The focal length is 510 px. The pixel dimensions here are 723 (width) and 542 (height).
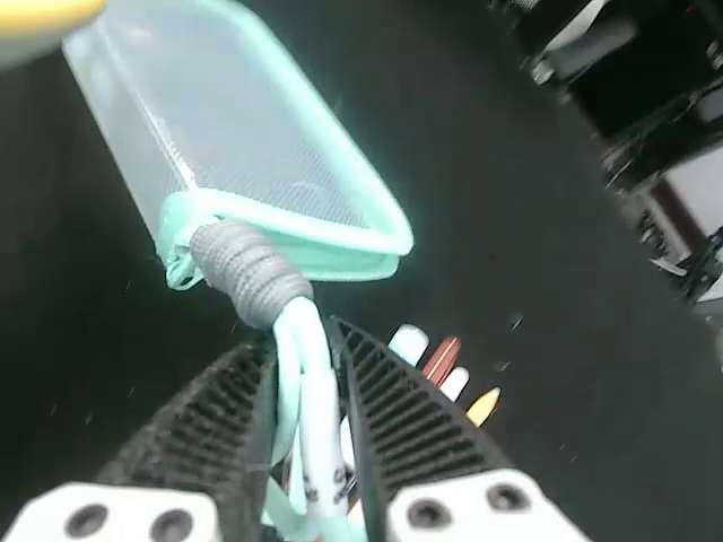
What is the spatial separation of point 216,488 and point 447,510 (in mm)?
35

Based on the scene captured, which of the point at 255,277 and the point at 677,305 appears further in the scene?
the point at 677,305

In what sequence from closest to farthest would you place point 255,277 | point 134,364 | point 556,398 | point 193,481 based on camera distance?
point 193,481 < point 255,277 < point 134,364 < point 556,398

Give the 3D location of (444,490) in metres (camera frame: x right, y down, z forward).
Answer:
(0.014, 0.035, 0.079)

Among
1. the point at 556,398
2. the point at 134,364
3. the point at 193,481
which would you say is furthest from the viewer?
the point at 556,398

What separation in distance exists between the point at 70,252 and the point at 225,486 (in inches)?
8.69

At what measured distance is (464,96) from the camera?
40.4cm

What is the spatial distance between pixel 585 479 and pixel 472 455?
0.991ft

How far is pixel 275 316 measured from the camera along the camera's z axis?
118mm

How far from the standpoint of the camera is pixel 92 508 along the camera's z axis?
0.073 meters

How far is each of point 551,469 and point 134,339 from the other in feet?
0.861

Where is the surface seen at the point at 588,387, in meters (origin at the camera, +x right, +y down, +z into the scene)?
(0.163, 0.087, 0.360)

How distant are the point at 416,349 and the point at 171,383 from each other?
0.137m

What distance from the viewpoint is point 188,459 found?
3.30 inches

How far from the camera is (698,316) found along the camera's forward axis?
0.429 meters

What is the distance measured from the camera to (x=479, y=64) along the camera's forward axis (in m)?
0.422

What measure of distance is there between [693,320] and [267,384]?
0.437 metres

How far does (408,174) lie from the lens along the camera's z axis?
14.09 inches

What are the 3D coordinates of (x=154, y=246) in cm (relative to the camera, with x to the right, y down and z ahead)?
(-10.8, -0.9, 27.6)

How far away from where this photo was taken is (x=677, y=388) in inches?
15.50

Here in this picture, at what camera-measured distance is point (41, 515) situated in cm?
7.1
